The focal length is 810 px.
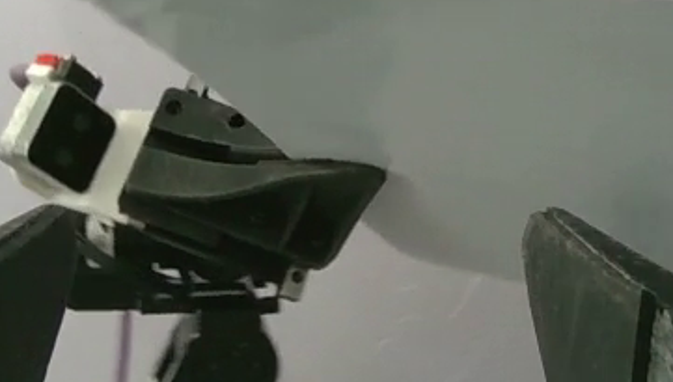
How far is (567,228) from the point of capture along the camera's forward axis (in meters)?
0.127

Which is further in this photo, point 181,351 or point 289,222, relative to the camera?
point 181,351

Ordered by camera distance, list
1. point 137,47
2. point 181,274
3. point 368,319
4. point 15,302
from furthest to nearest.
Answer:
point 368,319 > point 137,47 > point 181,274 > point 15,302

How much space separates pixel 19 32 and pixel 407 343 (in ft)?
1.610

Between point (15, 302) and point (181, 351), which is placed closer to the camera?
point (15, 302)

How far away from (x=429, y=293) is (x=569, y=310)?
73.8 centimetres

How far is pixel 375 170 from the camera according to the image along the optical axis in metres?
0.306

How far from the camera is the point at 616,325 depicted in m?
0.103

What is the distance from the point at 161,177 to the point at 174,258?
8.2 centimetres

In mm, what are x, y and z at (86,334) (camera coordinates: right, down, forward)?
(-236, 134, 774)

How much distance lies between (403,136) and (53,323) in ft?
0.529

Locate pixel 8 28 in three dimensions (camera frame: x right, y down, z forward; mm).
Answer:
(-304, -150, 737)

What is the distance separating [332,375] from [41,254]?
0.728 metres

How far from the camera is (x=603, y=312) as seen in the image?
10.8cm

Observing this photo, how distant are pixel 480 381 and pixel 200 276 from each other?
512mm

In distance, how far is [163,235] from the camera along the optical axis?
38.0 centimetres

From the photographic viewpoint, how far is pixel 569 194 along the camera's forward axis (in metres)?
0.272

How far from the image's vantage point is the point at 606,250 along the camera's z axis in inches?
4.53

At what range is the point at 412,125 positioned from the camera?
27.1cm

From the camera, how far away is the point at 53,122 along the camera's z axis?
36.1 centimetres

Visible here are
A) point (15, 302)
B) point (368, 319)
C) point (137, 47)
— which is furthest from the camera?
point (368, 319)

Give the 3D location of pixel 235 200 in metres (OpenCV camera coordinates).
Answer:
(-0.044, 0.004, 0.352)
